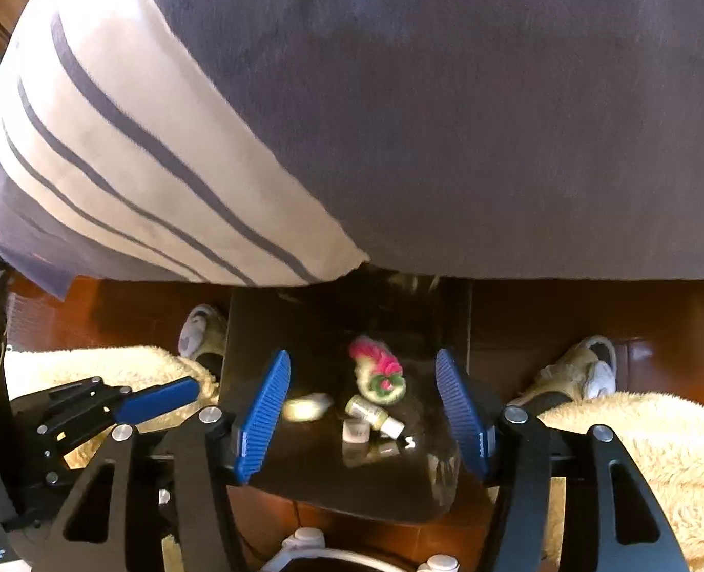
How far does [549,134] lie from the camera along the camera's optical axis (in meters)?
0.07

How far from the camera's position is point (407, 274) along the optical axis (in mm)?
224

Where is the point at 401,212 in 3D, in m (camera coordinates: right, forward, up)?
(0.020, 0.127, 0.030)

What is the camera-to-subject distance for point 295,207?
133mm

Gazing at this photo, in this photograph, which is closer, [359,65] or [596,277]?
[359,65]

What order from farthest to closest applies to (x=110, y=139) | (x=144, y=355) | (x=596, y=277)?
(x=144, y=355)
(x=596, y=277)
(x=110, y=139)

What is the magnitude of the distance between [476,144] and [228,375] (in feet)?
0.79

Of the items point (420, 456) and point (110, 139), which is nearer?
point (110, 139)

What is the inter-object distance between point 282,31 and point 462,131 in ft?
0.18

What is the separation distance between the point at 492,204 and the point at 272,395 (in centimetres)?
10.6

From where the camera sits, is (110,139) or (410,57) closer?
(410,57)

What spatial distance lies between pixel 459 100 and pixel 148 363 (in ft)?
1.33

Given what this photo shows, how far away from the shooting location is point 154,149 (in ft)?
0.31

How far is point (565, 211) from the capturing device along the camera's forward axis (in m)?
0.10

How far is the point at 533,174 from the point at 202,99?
4.24 inches

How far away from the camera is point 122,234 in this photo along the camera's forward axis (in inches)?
6.83

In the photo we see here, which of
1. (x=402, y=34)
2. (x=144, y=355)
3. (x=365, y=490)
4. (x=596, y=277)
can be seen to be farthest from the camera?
(x=144, y=355)

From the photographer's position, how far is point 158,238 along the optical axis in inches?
6.89

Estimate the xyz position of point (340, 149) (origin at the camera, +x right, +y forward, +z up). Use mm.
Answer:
(-4, 94, 43)

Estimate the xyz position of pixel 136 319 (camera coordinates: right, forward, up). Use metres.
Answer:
(-0.496, 0.599, -0.080)

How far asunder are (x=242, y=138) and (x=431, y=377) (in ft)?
0.59

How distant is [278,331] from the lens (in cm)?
24.8

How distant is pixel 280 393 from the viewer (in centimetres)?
10.4
